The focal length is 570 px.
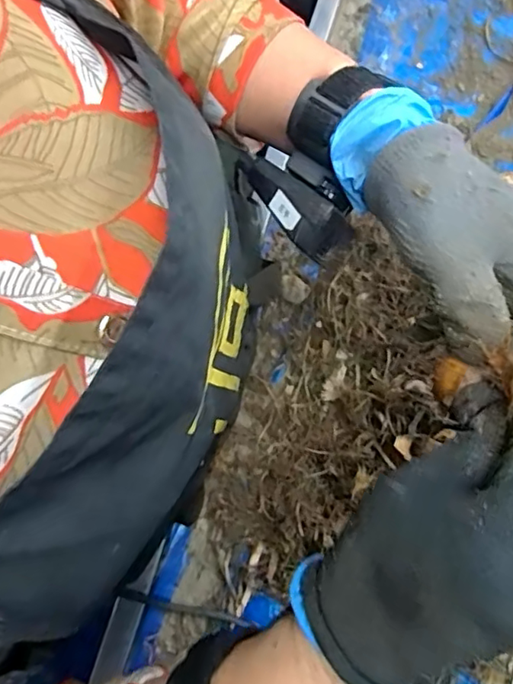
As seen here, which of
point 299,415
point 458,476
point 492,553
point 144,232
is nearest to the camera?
point 492,553

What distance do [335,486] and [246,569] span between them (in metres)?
0.091

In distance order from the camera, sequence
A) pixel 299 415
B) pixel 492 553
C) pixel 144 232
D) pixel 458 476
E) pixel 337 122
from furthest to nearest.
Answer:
pixel 299 415 > pixel 337 122 > pixel 144 232 > pixel 458 476 > pixel 492 553

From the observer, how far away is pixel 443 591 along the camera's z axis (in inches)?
7.13

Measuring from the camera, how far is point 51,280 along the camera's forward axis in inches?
7.97

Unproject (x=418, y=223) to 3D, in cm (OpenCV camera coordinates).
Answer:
(7.0, -5.1, 23.8)

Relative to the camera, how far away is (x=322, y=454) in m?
0.433

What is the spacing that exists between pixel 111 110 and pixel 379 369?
0.955 ft

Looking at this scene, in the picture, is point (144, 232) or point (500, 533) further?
point (144, 232)

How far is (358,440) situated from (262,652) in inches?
8.56

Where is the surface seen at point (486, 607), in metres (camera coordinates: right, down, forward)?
(0.071, 0.082, 0.174)

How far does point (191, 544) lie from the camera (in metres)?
0.451

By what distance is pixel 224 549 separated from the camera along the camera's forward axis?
1.469 feet

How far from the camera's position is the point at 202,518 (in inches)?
17.79

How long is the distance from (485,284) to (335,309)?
24.4cm

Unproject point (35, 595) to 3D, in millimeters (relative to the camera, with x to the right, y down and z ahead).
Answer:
(-78, 91, 225)

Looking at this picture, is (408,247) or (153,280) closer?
(153,280)

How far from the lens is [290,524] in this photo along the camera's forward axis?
0.421 m

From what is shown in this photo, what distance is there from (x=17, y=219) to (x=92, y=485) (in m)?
0.097

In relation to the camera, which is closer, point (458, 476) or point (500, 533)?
point (500, 533)

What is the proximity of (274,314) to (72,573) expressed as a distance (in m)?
0.282

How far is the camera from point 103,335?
22.0 centimetres

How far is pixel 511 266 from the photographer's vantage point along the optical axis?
23.6cm
